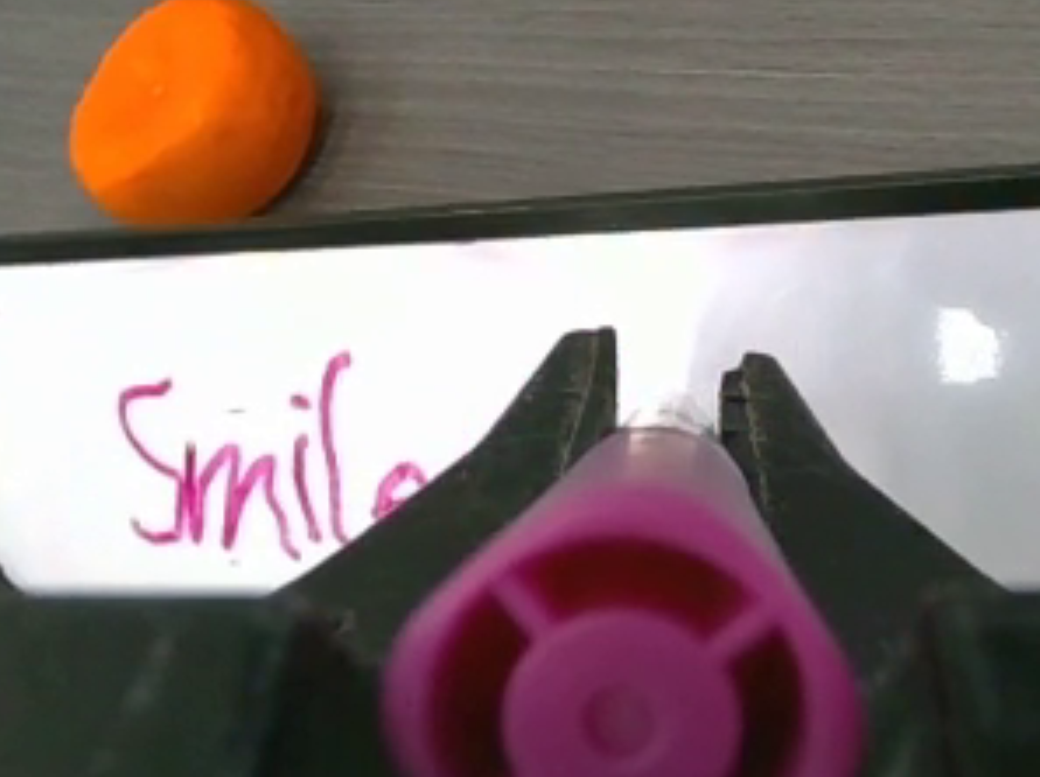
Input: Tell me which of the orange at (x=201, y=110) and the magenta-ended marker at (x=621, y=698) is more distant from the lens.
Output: Comparing the orange at (x=201, y=110) with the magenta-ended marker at (x=621, y=698), the object at greater depth is the orange.
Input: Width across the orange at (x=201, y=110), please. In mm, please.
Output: To grasp the orange at (x=201, y=110), the gripper must open about 79mm.
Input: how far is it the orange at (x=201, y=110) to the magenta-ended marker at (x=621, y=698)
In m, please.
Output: The distance from the orange at (x=201, y=110) to the magenta-ended marker at (x=621, y=698) is 0.41m.
